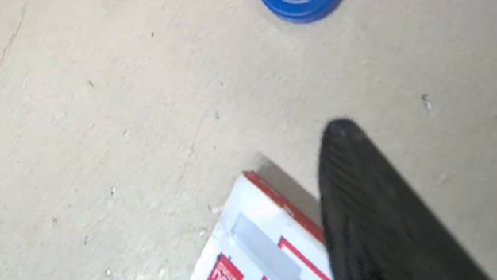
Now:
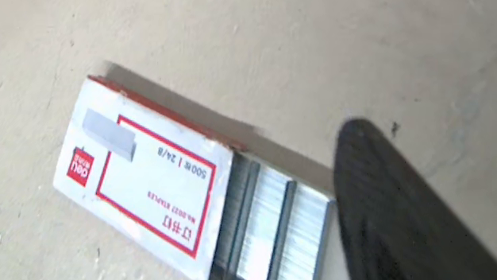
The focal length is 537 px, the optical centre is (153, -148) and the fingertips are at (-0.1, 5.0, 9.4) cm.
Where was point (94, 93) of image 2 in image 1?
[250, 196]
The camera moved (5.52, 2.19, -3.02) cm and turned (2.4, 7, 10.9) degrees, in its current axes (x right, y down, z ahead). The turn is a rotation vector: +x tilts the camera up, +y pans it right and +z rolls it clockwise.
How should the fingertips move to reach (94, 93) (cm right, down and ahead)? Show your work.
In image 1: (250, 196)
Lens distortion: small
Without the rotation = (250, 196) rotated by (-2.4, -7, -10.9) degrees = (251, 202)
Parallax in x = 251 - 94 = 157 px
Pixels from centre = 251 - 153 = 98 px
Depth = (focal length · move right - pixels from centre · move ahead) / parallax = (537 · 5.52 - 98 · (-3.02)) / 157 = (2964.24 - (-295.96)) / 157 = 3260.2 / 157 = 20.8 cm
Right of the camera ≈ -2.3 cm
Down from the camera ≈ 8.7 cm
Offset = (right, down, depth) - fingertips = (-2.3, 8.7, 20.8) - (-0.1, 5.0, 9.4) = (-2.2, 3.7, 11.4) cm
Between the fingers? no
